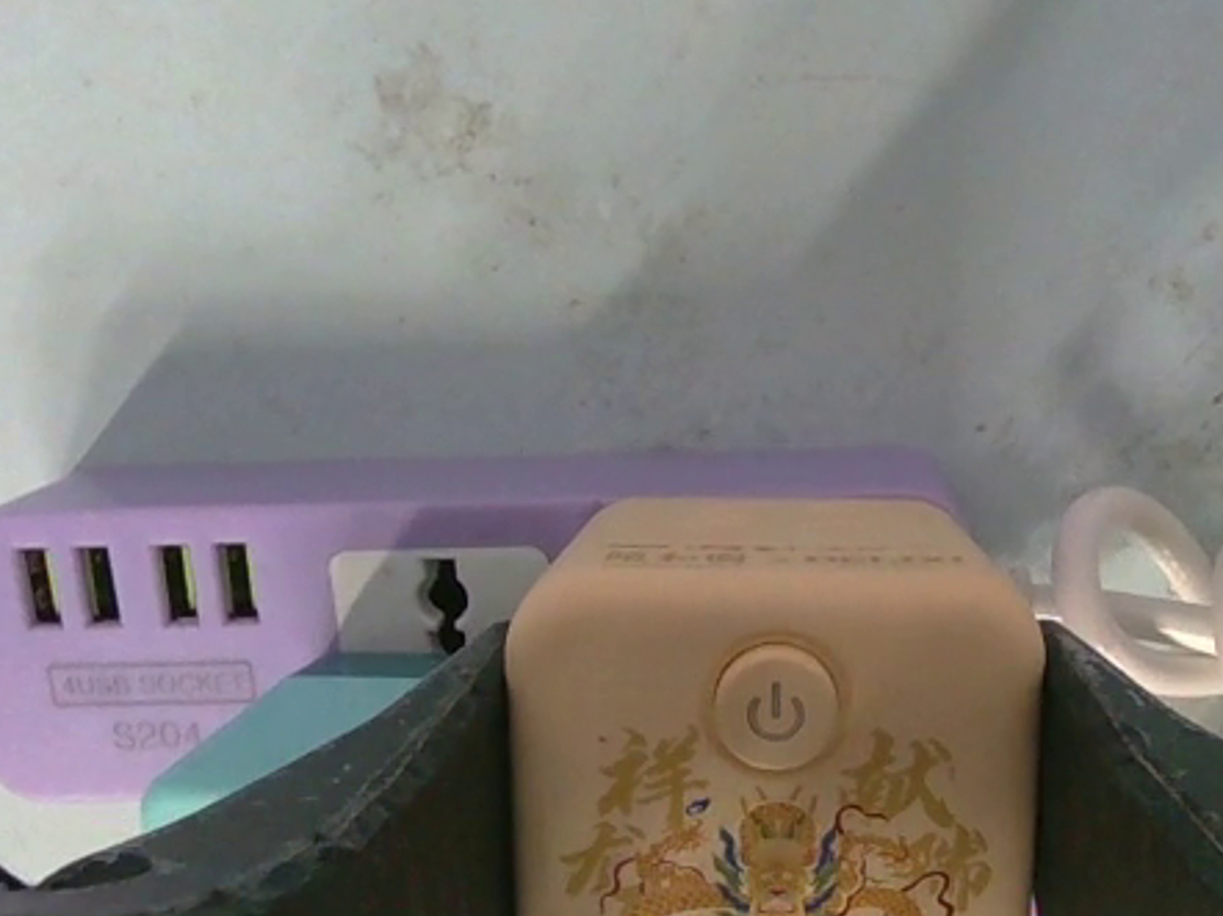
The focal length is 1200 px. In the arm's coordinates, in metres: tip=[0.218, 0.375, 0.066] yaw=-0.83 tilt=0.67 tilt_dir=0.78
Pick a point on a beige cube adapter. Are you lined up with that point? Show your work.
Beige cube adapter: at (776, 648)
Going straight down, the gripper lands at: (776, 654)
Offset right in the picture ~ 0.002 m
Offset up in the picture ~ 0.011 m
Picture right, in the arm's axes = (cos(yaw), sin(yaw)) = (cos(-0.83), sin(-0.83)) = (0.675, -0.738)
Picture up, in the arm's axes = (-sin(yaw), cos(yaw)) = (0.738, 0.675)
Move = offset right * picture right + offset up * picture up = 0.002 * (0.675, -0.738) + 0.011 * (0.738, 0.675) = (0.009, 0.006) m
Target = tip + move = (0.218, 0.375) + (0.009, 0.006) = (0.227, 0.381) m
Distance to move = sqrt(0.009**2 + 0.006**2) = 0.011 m
Lined up (within 0.02 m)? 0.011 < 0.02, so yes
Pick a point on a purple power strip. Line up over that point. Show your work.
Purple power strip: at (109, 682)
Going straight down, the gripper lands at: (776, 654)
Offset right in the picture ~ -0.107 m
Offset up in the picture ~ -0.015 m
Picture right, in the arm's axes = (cos(yaw), sin(yaw)) = (cos(-0.83), sin(-0.83)) = (0.675, -0.738)
Picture up, in the arm's axes = (-sin(yaw), cos(yaw)) = (0.738, 0.675)
Move = offset right * picture right + offset up * picture up = -0.107 * (0.675, -0.738) + (-0.015) * (0.738, 0.675) = (-0.083, 0.069) m
Target = tip + move = (0.218, 0.375) + (-0.083, 0.069) = (0.135, 0.444) m
Distance to move = sqrt((-0.083)**2 + 0.069**2) = 0.108 m
Lined up before the move (within 0.02 m)? 0.108 >= 0.02, so no
